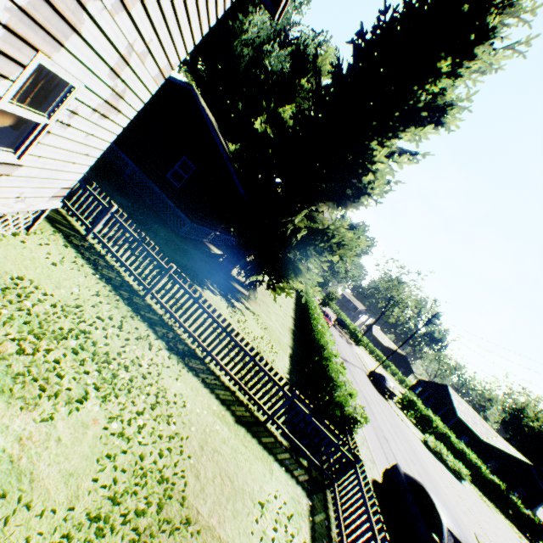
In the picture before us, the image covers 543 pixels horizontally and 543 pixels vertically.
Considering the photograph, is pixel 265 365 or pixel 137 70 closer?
pixel 137 70

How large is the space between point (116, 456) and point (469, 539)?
19614 mm

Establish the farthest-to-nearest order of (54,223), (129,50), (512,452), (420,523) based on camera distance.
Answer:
1. (512,452)
2. (420,523)
3. (54,223)
4. (129,50)

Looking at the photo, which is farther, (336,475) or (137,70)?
(336,475)

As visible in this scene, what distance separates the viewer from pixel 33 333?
440cm

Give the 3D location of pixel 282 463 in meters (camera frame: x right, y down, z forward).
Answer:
(0.29, 4.89, 6.91)

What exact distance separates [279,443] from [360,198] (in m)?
12.8

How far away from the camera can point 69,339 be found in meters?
4.89

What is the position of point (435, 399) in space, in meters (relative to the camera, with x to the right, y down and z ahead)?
(29.37, 22.84, 48.56)

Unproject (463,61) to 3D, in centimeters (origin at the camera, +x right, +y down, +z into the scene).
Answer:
(1041, -1137, 1470)

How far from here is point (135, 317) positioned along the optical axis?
6.87m

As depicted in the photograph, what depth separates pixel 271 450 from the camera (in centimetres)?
697

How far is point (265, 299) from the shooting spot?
70.2 ft

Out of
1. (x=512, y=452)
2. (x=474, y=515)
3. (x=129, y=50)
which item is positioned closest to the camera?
(x=129, y=50)

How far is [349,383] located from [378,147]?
1134 centimetres

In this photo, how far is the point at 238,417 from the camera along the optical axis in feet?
22.9

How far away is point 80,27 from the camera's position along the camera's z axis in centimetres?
330

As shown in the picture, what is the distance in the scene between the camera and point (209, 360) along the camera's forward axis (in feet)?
25.8

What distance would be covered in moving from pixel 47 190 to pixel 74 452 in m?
4.86

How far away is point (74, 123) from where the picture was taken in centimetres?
457

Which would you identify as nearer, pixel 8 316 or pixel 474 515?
pixel 8 316

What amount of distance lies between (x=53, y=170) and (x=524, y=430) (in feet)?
292

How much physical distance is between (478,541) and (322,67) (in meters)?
37.3
